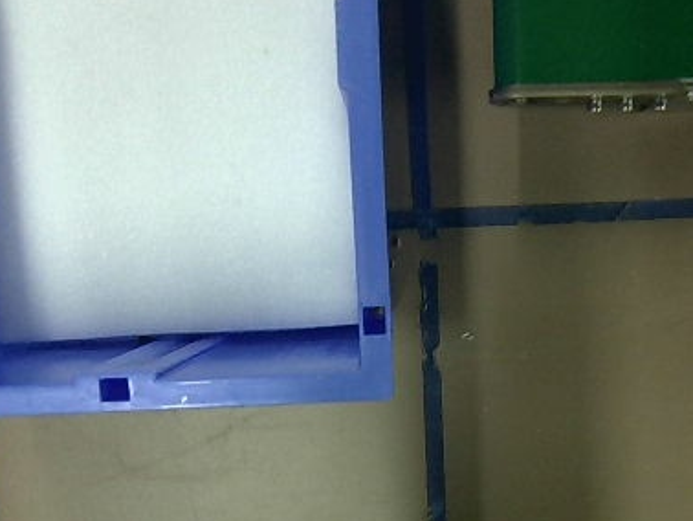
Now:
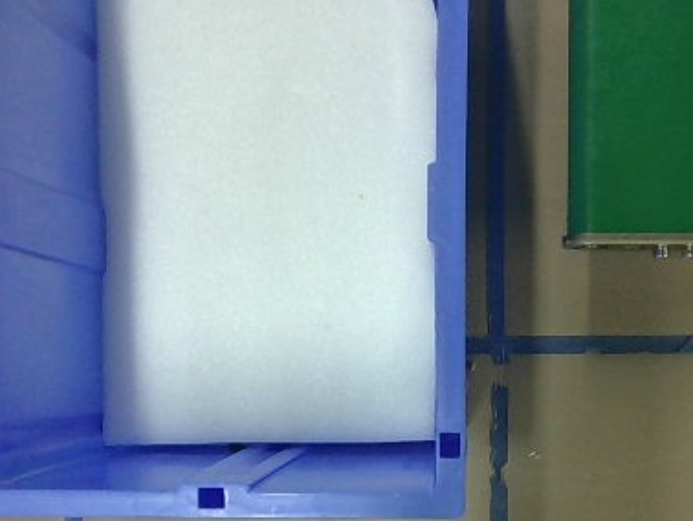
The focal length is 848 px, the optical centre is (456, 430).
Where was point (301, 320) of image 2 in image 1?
[206, 195]
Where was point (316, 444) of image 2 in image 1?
[233, 333]
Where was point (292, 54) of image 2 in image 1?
out of view
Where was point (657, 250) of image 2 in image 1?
[591, 103]
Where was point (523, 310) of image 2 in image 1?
[450, 179]
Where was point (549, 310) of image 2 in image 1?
[477, 178]
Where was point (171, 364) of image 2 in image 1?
[64, 249]
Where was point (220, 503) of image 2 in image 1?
[125, 395]
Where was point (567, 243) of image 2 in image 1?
[494, 97]
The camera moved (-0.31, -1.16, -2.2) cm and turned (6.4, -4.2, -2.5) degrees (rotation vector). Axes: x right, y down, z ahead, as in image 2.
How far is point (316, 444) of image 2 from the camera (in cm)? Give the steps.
Same point in image 1: (233, 333)
Lens distortion: small
Corrected for the turn = (233, 333) rotated by (-6.4, 4.2, 2.5) degrees = (302, 421)
Parallax in y = 421 - 444 = -23 px
Pixels from centre = 421 - 430 = -9 px
Depth = (focal length * move down - pixels from centre * move ahead) / parallax = (848 * (-1.16) - (-9) * (-2.2)) / (-23) = (-983.68 - 19.8) / (-23) = -1003.48 / (-23) = 43.6 cm
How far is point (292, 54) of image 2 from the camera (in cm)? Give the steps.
Same point in image 1: out of view, so can't triangulate
Estimated depth ≈ 41.9 cm
